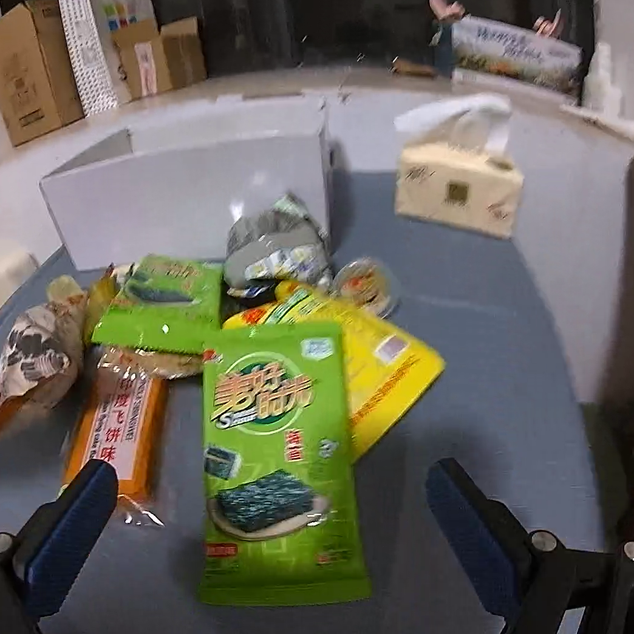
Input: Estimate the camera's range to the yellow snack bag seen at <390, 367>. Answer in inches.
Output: about 7.8 in
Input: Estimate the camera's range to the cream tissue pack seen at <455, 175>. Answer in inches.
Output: about 12.0 in
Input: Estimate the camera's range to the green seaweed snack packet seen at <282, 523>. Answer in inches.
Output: about 6.1 in
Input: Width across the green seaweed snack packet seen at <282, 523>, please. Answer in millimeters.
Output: about 68 mm
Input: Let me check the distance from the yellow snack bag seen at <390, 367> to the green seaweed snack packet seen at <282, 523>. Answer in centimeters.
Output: about 10.2 cm
